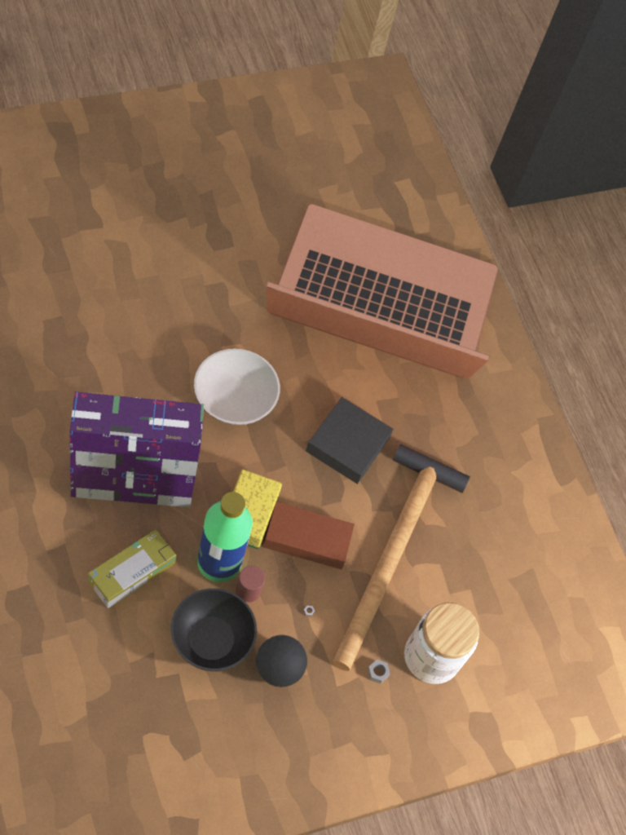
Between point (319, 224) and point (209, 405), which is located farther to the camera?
point (319, 224)

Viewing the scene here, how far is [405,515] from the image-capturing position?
1.88 m

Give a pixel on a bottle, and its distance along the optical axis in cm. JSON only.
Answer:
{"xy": [224, 538], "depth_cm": 170.1}

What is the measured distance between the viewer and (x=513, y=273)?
301.0 centimetres

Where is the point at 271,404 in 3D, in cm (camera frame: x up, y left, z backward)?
(1.8, 5.9, -193.4)

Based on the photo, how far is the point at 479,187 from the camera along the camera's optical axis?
122.52 inches

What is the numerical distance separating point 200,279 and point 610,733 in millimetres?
881

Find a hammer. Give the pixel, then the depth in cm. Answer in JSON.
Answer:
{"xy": [396, 545], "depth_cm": 185.9}

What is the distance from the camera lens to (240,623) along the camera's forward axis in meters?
1.78

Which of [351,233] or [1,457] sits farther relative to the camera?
[351,233]

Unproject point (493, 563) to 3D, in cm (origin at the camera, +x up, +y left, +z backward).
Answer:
(-20.4, -25.3, -189.7)

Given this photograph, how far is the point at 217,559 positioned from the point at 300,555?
0.467ft

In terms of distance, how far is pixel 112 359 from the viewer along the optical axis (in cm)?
195.9

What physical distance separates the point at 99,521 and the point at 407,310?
57.4 centimetres

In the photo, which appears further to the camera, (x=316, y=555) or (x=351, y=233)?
(x=351, y=233)

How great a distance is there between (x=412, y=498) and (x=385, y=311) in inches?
12.50

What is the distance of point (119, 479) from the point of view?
5.883 ft

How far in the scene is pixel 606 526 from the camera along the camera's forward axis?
6.402ft

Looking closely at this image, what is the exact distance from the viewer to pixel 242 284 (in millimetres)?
2053
